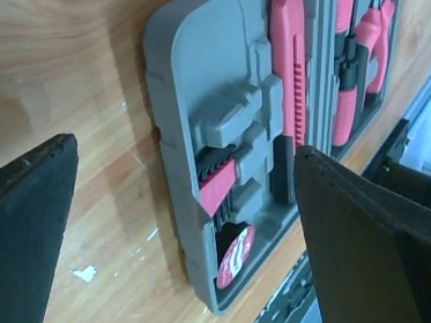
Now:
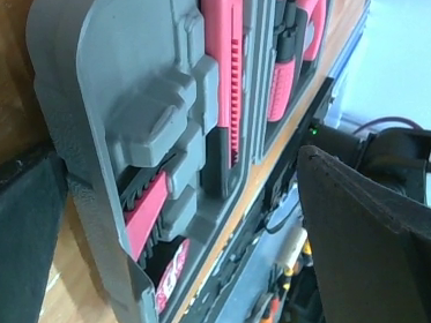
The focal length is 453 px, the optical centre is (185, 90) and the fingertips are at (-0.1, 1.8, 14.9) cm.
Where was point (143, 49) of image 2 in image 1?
[221, 62]
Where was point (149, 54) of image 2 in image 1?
[226, 68]
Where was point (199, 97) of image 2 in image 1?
[265, 105]
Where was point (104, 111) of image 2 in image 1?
[189, 101]
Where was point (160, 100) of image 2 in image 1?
[231, 100]
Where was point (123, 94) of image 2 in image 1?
[204, 94]
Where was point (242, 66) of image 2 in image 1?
[305, 87]
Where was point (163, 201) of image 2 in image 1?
[231, 184]
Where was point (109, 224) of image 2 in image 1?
[186, 181]
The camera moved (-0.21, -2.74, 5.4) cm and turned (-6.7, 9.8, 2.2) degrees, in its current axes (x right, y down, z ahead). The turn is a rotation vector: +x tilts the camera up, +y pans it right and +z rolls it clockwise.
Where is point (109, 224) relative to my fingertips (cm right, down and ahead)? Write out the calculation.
Match in image 1: (186, 181)
Lens distortion: small
Without the rotation = (186, 181) rotated by (6.7, -9.8, -2.2) degrees = (111, 129)
Parallax in y = 129 - 224 = -95 px
Pixels from centre = 129 - 90 = 39 px
Depth = (focal length · move down - pixels from centre · move ahead) / parallax = (453 · (-2.74) - 39 · 5.4) / (-95) = (-1241.22 - 210.6) / (-95) = -1451.82 / (-95) = 15.3 cm
Right of the camera = (x - centre x) · depth / focal length = (109 - 185) · 15.3 / 453 = -2.6 cm
Down from the camera = (y - centre y) · depth / focal length = (224 - 90) · 15.3 / 453 = 4.5 cm
From the fingertips = (right, down, depth) - fingertips = (-2.6, 4.5, 15.3) - (-0.1, 1.8, 14.9) = (-2.5, 2.7, 0.4) cm
Would the fingertips close on that exact spot? no
